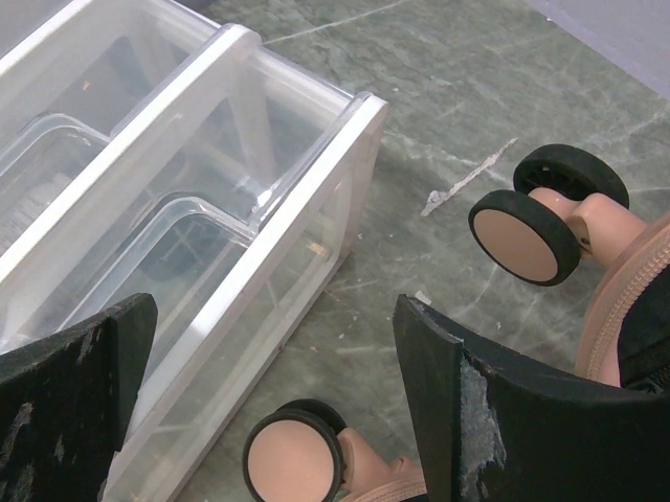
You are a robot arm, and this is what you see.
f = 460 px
From which side should air be blown at the wheel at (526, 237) to move it away from the photo's middle, right or left?
Answer:
left
Is a left pan the correct fix for the wheel being off-centre?
Answer:
no
